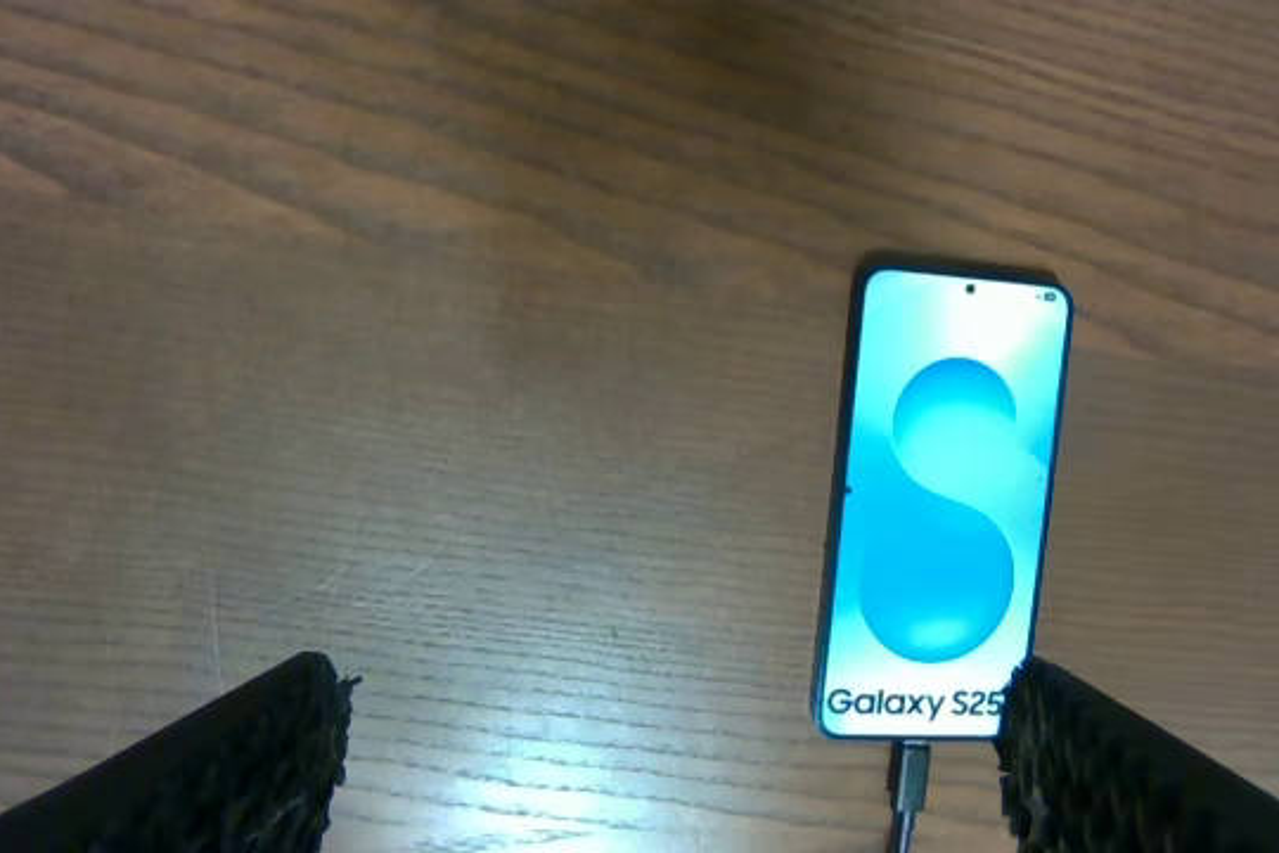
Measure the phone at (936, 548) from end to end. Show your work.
Actual size ≈ 16.0 cm
Edges: (916, 738), (966, 265)
Size in the image = √((966 - 916)² + (738 - 265)²) = 476 px
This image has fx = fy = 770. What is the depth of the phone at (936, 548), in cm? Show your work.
Depth = focal length × actual size / size in the image = 770 × 16.0 / 476 = 25.9 cm
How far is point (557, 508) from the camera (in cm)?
24.4
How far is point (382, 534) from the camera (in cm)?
23.6
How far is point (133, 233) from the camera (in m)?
0.217
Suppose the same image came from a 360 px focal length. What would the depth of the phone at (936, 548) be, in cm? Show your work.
Depth = focal length × actual size / size in the image = 360 × 16.0 / 476 = 12.1 cm
